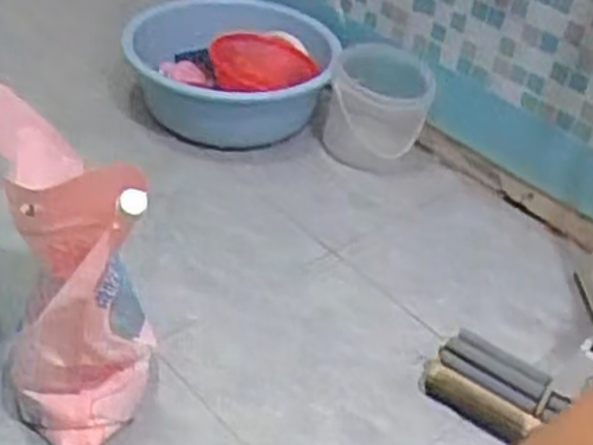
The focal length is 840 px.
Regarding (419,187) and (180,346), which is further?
(419,187)

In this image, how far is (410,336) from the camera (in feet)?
3.510

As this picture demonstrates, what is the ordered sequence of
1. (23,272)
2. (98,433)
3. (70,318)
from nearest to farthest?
(70,318)
(98,433)
(23,272)

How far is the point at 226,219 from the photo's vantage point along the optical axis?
49.01 inches

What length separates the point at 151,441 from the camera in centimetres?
89.5

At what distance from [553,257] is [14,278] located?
0.748 meters

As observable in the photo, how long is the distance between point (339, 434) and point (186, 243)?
369 mm

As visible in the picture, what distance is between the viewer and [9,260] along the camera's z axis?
111.9 cm

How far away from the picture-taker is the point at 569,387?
90.1 cm

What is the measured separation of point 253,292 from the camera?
1.121m

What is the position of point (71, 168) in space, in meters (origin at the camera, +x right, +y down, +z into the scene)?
(-0.231, -0.056, 0.865)

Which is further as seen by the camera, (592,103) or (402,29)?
(402,29)

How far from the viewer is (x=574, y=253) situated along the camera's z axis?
121.2 centimetres

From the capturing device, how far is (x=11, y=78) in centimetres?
157.0

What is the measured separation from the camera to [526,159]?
129.4cm

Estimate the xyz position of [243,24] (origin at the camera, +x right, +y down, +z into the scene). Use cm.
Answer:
(-10.1, -37.5, 160.7)

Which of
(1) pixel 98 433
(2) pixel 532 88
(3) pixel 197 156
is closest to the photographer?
(1) pixel 98 433

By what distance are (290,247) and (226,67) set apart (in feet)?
1.834

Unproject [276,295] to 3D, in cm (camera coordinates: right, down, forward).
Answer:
(-2.6, 9.7, 112.2)

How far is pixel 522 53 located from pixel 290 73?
49.1 cm

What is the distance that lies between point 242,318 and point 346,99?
0.468m

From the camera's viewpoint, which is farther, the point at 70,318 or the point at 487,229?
the point at 487,229

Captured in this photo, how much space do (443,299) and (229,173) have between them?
0.442 metres
